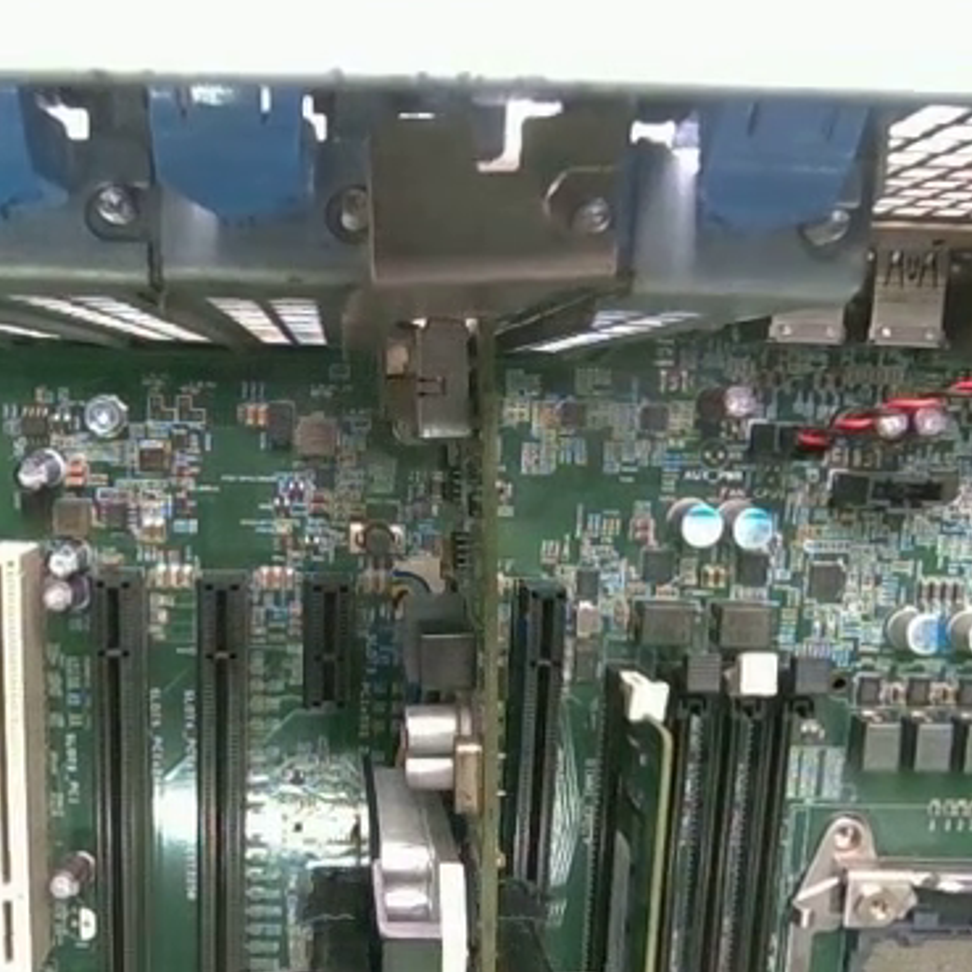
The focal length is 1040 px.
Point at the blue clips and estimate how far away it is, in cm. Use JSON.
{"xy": [222, 151], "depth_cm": 7.7}
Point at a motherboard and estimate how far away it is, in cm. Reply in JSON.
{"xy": [264, 488], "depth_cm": 20.1}
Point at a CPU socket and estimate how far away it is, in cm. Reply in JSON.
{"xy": [960, 965], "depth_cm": 21.7}
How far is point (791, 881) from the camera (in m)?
0.215
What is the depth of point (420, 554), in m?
0.204
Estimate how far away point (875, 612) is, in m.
0.207
